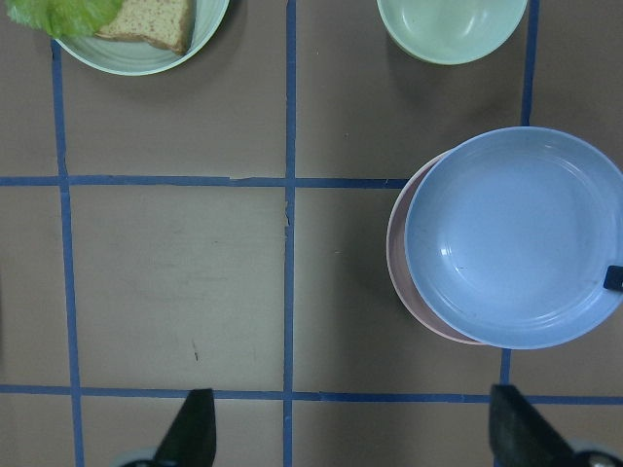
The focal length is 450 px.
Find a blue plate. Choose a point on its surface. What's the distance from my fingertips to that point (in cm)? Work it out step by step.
Where the fingertips would meet: pixel (349, 397), depth ≈ 16.0 cm
Blue plate: pixel (513, 229), depth ≈ 42.4 cm
Forward = object depth − fingertip depth = 42.4 − 16.0 = 26.4 cm
Right of the fingertips ≈ 17.5 cm
Down from the fingertips ≈ -6.3 cm
Distance = √(forward² + right² + down²) = √(26.4² + 17.5² + (-6.3)²) = 32.3 cm
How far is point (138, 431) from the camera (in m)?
0.520
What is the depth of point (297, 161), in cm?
47.6
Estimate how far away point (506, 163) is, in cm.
41.2
